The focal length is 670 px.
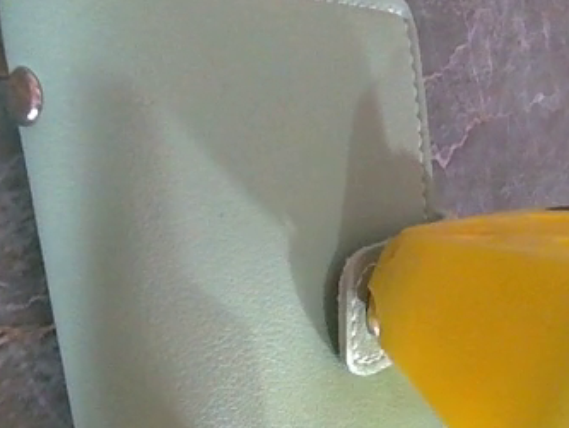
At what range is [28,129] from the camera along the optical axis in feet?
0.254

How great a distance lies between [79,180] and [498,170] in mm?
136

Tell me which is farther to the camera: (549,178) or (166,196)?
(549,178)

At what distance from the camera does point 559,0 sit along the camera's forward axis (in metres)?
0.221

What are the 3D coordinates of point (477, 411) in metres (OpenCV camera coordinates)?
(0.026, 0.026, 0.088)

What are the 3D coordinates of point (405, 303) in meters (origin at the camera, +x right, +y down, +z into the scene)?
(0.018, 0.013, 0.100)

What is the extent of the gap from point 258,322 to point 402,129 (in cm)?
4.5

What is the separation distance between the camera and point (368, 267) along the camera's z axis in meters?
0.106

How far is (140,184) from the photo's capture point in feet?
0.264

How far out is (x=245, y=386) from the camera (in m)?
0.092

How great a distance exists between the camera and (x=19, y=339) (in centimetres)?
8.4

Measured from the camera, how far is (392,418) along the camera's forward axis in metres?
0.114

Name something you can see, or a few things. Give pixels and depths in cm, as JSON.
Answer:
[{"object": "card holder", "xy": [221, 196], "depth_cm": 8.9}]

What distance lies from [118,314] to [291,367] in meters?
0.030

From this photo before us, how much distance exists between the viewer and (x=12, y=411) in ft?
0.271

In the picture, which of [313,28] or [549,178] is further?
[549,178]

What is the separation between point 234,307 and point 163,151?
0.91 inches

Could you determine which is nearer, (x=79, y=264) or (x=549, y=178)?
(x=79, y=264)
